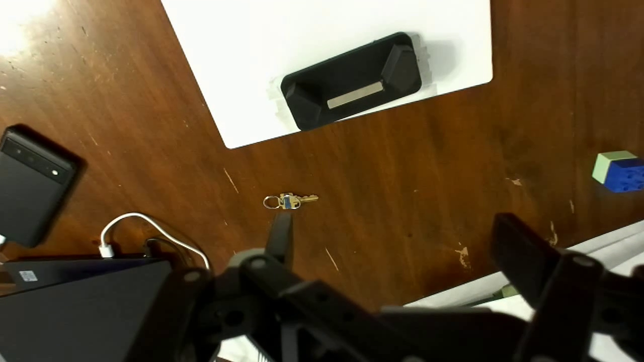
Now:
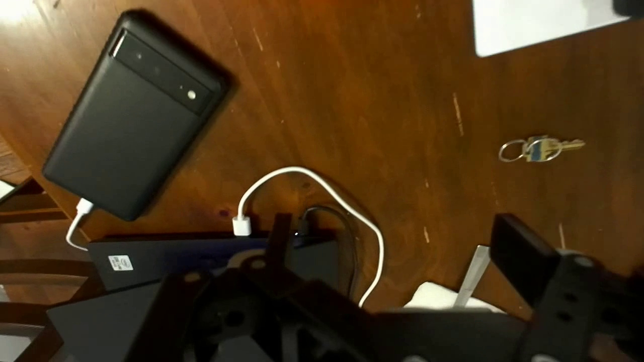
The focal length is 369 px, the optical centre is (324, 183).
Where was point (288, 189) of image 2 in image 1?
[133, 226]
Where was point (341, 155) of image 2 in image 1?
[163, 205]
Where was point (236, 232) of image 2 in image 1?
[103, 255]
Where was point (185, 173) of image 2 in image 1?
[64, 216]
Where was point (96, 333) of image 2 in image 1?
[0, 320]
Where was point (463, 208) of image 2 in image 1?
[255, 238]
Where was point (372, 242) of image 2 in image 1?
[200, 260]
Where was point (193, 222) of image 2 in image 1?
[76, 248]
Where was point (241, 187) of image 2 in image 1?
[102, 226]
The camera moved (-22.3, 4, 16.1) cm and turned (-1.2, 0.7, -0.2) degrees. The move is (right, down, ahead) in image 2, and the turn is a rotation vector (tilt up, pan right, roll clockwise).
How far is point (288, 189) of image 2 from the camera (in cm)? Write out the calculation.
Same point in image 1: (133, 226)
Lens distortion: small
With the camera's turn undone = (133, 226) rotated by (1.2, -0.7, 0.2) degrees = (128, 218)
Shift in x = 128 - 288 = -160 px
Pixels from centre = 128 - 324 = -196 px
Depth = (focal length * move right - pixels from centre * move ahead) / shift = (369 * (-22.3) - (-196) * 16.1) / (-160) = (-8228.7 - (-3155.6)) / (-160) = -5073.1 / (-160) = 31.7 cm
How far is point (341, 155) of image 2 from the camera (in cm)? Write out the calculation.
Same point in image 1: (163, 205)
Lens distortion: small
With the camera's turn undone = (163, 205) rotated by (1.2, -0.7, 0.2) degrees = (158, 197)
Shift in x = 158 - 341 = -183 px
Pixels from centre = 158 - 324 = -166 px
Depth = (focal length * move right - pixels from centre * move ahead) / shift = (369 * (-22.3) - (-166) * 16.1) / (-183) = (-8228.7 - (-2672.6)) / (-183) = -5556.1 / (-183) = 30.4 cm
